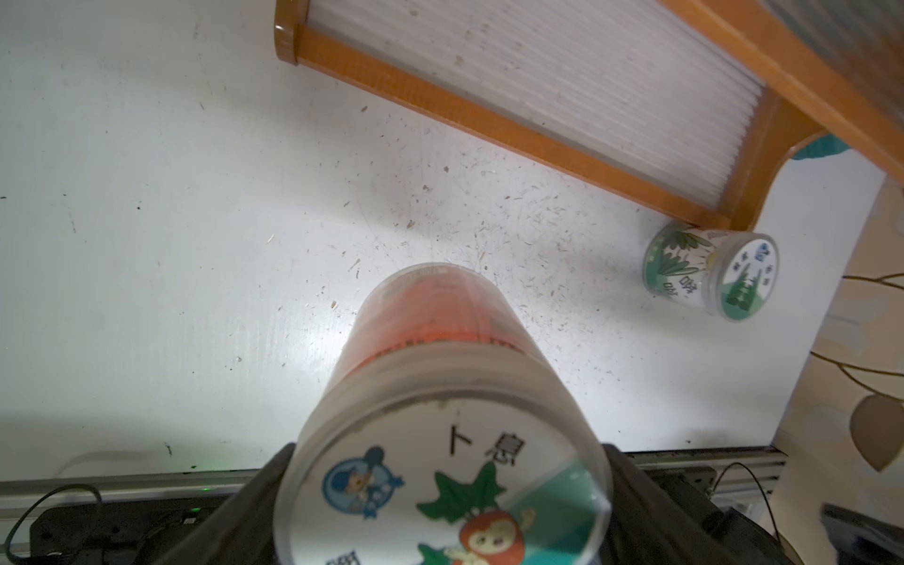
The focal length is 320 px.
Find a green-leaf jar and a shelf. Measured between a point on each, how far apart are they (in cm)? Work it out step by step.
Green-leaf jar: pixel (713, 274), depth ≈ 30.0 cm
Shelf: pixel (488, 121), depth ≈ 26.7 cm
Difference in the image plane ≈ 24.8 cm
Depth difference = 30.0 - 26.7 = 3.3 cm
Straight-line distance = √(difference in the image plane² + depth difference²) = √(24.8² + 3.3²) = 25.0 cm
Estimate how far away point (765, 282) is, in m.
0.31
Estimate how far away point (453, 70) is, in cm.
26.0
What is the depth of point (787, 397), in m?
0.54
